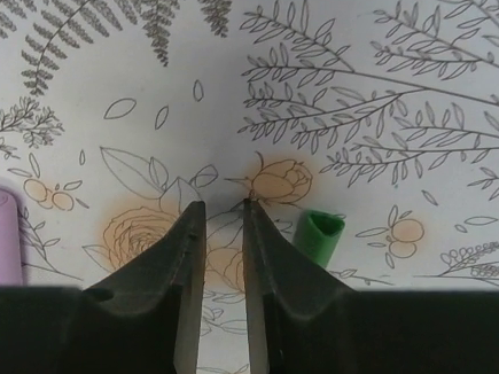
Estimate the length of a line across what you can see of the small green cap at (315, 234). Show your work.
Actual size ≈ 1.4 cm
Edge pixels: (297, 227), (336, 244)
Size in pixels = sqrt((336 - 297)^2 + (244 - 227)^2) = 43 px
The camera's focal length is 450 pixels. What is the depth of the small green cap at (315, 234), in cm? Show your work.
Depth = focal length * actual size / size in pixels = 450 * 1.4 / 43 = 14.7 cm
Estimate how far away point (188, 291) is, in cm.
8.5
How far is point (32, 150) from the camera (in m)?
0.153
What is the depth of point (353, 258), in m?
0.154
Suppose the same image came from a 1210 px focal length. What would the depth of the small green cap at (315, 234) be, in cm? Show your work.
Depth = focal length * actual size / size in pixels = 1210 * 1.4 / 43 = 39.4 cm
